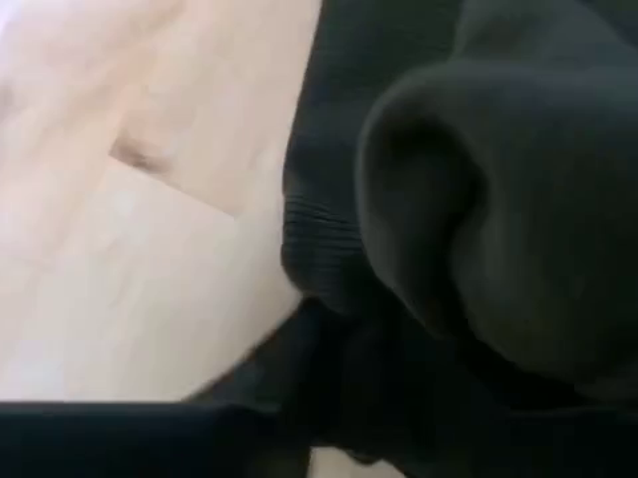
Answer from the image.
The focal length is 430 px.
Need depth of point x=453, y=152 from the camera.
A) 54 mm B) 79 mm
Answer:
B)
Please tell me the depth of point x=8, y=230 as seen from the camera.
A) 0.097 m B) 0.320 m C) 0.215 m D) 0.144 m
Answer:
A)
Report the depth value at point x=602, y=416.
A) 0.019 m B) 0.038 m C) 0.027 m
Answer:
B)
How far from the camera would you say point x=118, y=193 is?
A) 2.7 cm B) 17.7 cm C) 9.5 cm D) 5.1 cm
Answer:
C)
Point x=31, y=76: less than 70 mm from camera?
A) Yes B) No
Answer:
B)
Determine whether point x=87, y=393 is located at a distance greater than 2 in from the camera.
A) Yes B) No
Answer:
A)
